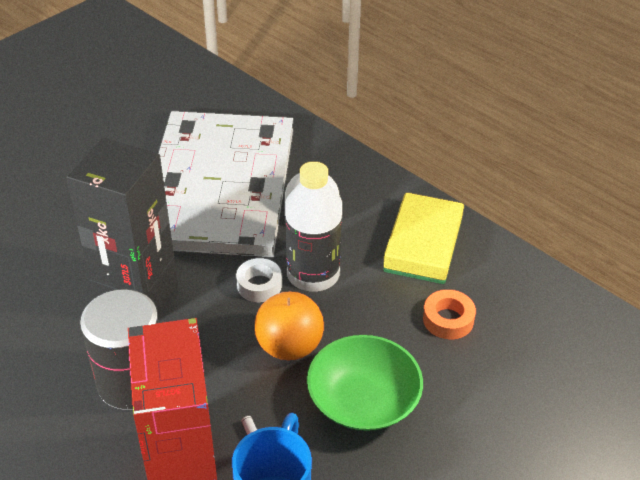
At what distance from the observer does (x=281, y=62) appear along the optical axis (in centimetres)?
284.0

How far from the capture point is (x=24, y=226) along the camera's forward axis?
3.919 feet

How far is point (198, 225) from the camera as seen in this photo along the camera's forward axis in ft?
3.844

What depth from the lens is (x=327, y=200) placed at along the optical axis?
1046mm

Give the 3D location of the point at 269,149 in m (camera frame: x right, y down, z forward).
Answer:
(-0.066, -0.118, 1.273)

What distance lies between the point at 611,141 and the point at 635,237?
1.191 feet

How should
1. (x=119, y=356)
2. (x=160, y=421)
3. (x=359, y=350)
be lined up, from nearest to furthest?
(x=160, y=421) → (x=119, y=356) → (x=359, y=350)

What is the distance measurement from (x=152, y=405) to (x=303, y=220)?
12.30 inches

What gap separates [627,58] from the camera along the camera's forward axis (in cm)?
287.2

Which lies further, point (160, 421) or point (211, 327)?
point (211, 327)

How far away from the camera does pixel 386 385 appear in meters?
1.026

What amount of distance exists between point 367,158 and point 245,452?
0.516m

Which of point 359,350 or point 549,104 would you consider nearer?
point 359,350

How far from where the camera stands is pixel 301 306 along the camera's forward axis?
3.346 feet

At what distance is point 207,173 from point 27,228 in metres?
0.231

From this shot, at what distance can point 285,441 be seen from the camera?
2.956 ft

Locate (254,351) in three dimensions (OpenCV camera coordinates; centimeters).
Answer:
(-7.1, 12.1, 106.1)
